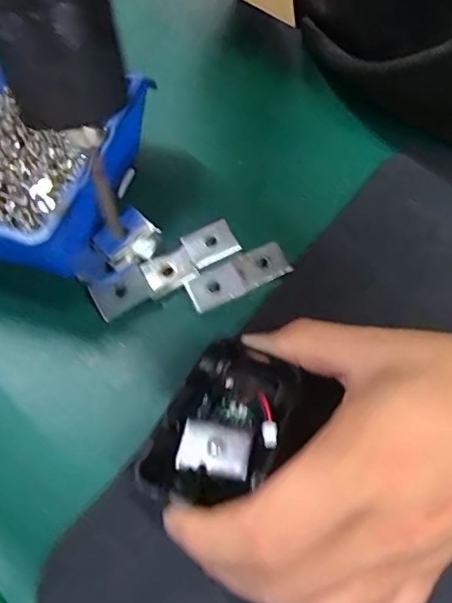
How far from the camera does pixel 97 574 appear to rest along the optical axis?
19.8 centimetres

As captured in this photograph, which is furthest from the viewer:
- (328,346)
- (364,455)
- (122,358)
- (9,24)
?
(122,358)

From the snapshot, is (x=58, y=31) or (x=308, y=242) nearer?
(x=58, y=31)

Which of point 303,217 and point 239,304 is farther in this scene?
point 303,217

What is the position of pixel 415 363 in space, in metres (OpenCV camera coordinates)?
(0.067, 0.022, 0.171)

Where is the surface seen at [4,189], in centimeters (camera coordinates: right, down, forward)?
(-11.9, -6.1, 26.4)

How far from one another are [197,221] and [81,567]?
0.566 feet

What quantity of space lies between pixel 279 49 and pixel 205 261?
176mm

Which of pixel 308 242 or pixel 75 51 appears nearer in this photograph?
pixel 75 51

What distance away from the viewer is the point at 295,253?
262 mm

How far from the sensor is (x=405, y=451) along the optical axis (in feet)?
0.489

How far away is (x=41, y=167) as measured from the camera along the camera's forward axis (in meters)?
0.265

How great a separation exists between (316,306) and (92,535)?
14.7 centimetres

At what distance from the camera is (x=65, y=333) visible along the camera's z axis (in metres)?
0.253

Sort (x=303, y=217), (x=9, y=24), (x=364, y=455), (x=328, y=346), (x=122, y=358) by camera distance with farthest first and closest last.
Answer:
(x=303, y=217)
(x=122, y=358)
(x=328, y=346)
(x=364, y=455)
(x=9, y=24)

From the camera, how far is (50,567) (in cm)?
20.0

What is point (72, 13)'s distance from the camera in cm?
12.1

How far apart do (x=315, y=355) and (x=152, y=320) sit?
91 millimetres

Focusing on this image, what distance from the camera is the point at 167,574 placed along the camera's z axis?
19.7 cm

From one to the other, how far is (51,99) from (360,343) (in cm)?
13.5

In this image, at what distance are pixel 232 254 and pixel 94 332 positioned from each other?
3.23 inches

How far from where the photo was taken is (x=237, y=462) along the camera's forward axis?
0.191 m

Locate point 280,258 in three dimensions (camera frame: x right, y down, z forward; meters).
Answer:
(0.029, -0.023, 0.255)
